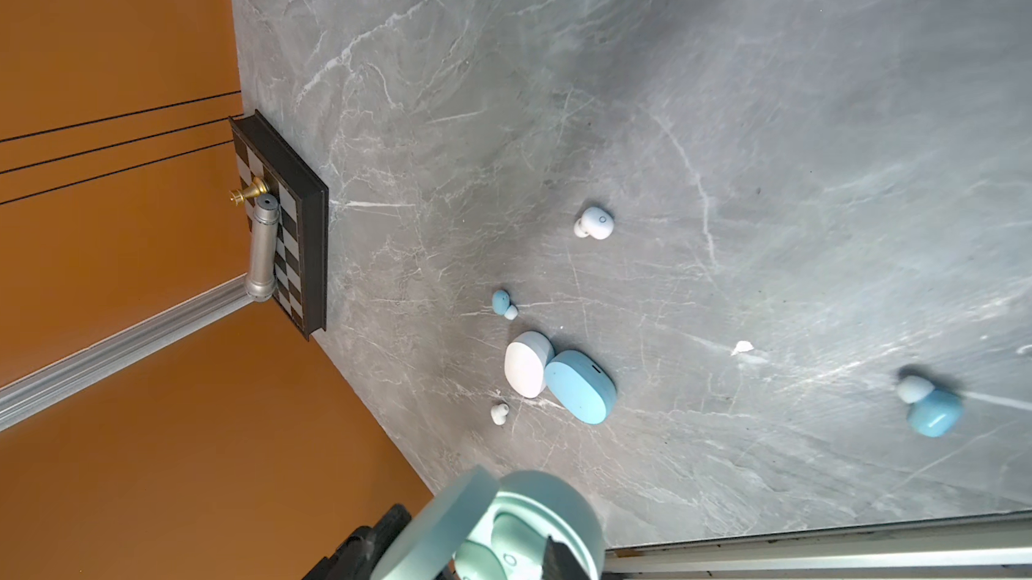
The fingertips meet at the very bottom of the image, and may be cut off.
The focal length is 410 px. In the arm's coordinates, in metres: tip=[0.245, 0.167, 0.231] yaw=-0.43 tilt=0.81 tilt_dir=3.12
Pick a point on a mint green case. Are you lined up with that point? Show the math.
Mint green case: pixel (575, 513)
Where the gripper would land if lowered straight down: (493, 527)
Offset right in the image ≈ 0.011 m
Offset up in the image ≈ -0.012 m (measured parallel to the ground, though from here the point appears above the landing spot)
Image right, in the arm's axes = (cos(yaw), sin(yaw)) = (cos(-0.43), sin(-0.43)) = (0.909, -0.417)
Image up, in the arm's axes = (-sin(yaw), cos(yaw)) = (0.417, 0.909)
Move = offset right × image right + offset up × image up = 0.011 × (0.909, -0.417) + (-0.012) × (0.417, 0.909) = (0.005, -0.015) m
Target = tip + move = (0.245, 0.167) + (0.005, -0.015) = (0.250, 0.152) m
Distance to move = √(0.005² + (-0.015)²) = 0.016 m
Lined up (within 0.02 m)? 0.016 < 0.02, so yes
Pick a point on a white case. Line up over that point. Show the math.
White case: pixel (528, 371)
Where the gripper would land if lowered straight down: (493, 527)
Offset right in the image ≈ -0.101 m (measured parallel to the ground, though from here the point appears right of the landing spot)
Offset up in the image ≈ -0.168 m (measured parallel to the ground, though from here the point appears above the landing spot)
Image right, in the arm's axes = (cos(yaw), sin(yaw)) = (cos(-0.43), sin(-0.43)) = (0.909, -0.417)
Image up, in the arm's axes = (-sin(yaw), cos(yaw)) = (0.417, 0.909)
Move = offset right × image right + offset up × image up = -0.101 × (0.909, -0.417) + (-0.168) × (0.417, 0.909) = (-0.162, -0.111) m
Target = tip + move = (0.245, 0.167) + (-0.162, -0.111) = (0.083, 0.056) m
Distance to move = √((-0.162)² + (-0.111)²) = 0.196 m
Lined up before moving (within 0.02 m)? 0.196 ≥ 0.02, so no
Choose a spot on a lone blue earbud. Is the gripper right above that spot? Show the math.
Lone blue earbud: pixel (931, 409)
Where the gripper would land if lowered straight down: (493, 527)
Offset right in the image ≈ 0.100 m
Offset up in the image ≈ -0.053 m (measured parallel to the ground, though from here the point appears above the landing spot)
Image right, in the arm's axes = (cos(yaw), sin(yaw)) = (cos(-0.43), sin(-0.43)) = (0.909, -0.417)
Image up, in the arm's axes = (-sin(yaw), cos(yaw)) = (0.417, 0.909)
Move = offset right × image right + offset up × image up = 0.100 × (0.909, -0.417) + (-0.053) × (0.417, 0.909) = (0.069, -0.090) m
Target = tip + move = (0.245, 0.167) + (0.069, -0.090) = (0.314, 0.077) m
Distance to move = √(0.069² + (-0.090)²) = 0.113 m
Lined up (within 0.02 m)? 0.113 ≥ 0.02, so no
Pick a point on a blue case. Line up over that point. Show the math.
Blue case: pixel (580, 385)
Where the gripper would land if lowered straight down: (493, 527)
Offset right in the image ≈ -0.054 m (measured parallel to the ground, though from here the point appears right of the landing spot)
Offset up in the image ≈ -0.150 m (measured parallel to the ground, though from here the point appears above the landing spot)
Image right, in the arm's axes = (cos(yaw), sin(yaw)) = (cos(-0.43), sin(-0.43)) = (0.909, -0.417)
Image up, in the arm's axes = (-sin(yaw), cos(yaw)) = (0.417, 0.909)
Move = offset right × image right + offset up × image up = -0.054 × (0.909, -0.417) + (-0.150) × (0.417, 0.909) = (-0.112, -0.114) m
Target = tip + move = (0.245, 0.167) + (-0.112, -0.114) = (0.133, 0.053) m
Distance to move = √((-0.112)² + (-0.114)²) = 0.160 m
Lined up before moving (within 0.02 m)? 0.160 ≥ 0.02, so no
